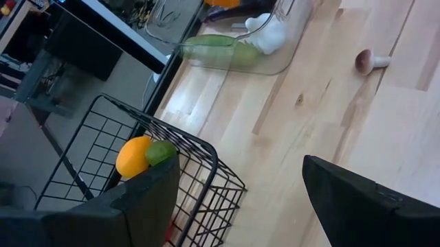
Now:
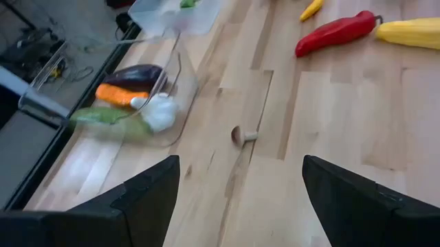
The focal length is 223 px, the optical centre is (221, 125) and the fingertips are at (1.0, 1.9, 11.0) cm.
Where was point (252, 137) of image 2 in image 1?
[383, 63]
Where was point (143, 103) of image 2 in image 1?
[264, 20]
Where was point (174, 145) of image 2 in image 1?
[283, 73]
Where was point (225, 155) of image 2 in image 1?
[344, 83]
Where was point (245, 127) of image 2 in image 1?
[373, 52]
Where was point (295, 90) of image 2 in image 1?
out of view
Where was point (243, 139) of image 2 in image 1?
[372, 64]
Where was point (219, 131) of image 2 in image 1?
[338, 57]
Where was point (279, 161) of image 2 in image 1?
[419, 92]
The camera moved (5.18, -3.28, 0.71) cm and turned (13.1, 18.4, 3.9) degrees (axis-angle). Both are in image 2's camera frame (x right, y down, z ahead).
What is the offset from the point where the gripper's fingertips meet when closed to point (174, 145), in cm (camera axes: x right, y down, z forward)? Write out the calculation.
Match in image 1: (283, 73)
Lens distortion: small
Corrected for the turn = (283, 73) rotated by (-13.1, -18.4, -3.9) degrees = (207, 125)
Parallax in x = 207 - 174 = 33 px
Pixels from centre = 207 - 221 = -14 px
Depth = (focal length · move right - pixels from centre · move ahead) / parallax = (223 · 5.18 - (-14) · 0.71) / 33 = (1155.14 - (-9.94)) / 33 = 1165.08 / 33 = 35.3 cm
Right of the camera = (x - centre x) · depth / focal length = (174 - 221) · 35.3 / 223 = -7.4 cm
Down from the camera = (y - centre y) · depth / focal length = (145 - 125) · 35.3 / 223 = 3.2 cm
From the fingertips = (right, down, depth) - fingertips = (-7.4, 3.2, 35.3) - (1.0, 1.9, 11.0) = (-8.4, 1.3, 24.3) cm
Between the fingers? no
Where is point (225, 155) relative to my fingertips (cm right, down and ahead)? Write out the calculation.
Match in image 1: (344, 83)
Lens distortion: small
Corrected for the turn = (344, 83) rotated by (-13.1, -18.4, -3.9) degrees = (260, 132)
Parallax in x = 260 - 225 = 35 px
Pixels from centre = 260 - 221 = 39 px
Depth = (focal length · move right - pixels from centre · move ahead) / parallax = (223 · 5.18 - 39 · 0.71) / 35 = (1155.14 - 27.69) / 35 = 1127.45 / 35 = 32.2 cm
Right of the camera = (x - centre x) · depth / focal length = (225 - 221) · 32.2 / 223 = 0.6 cm
Down from the camera = (y - centre y) · depth / focal length = (155 - 125) · 32.2 / 223 = 4.3 cm
From the fingertips = (right, down, depth) - fingertips = (0.6, 4.3, 32.2) - (1.0, 1.9, 11.0) = (-0.4, 2.4, 21.2) cm
Between the fingers? no
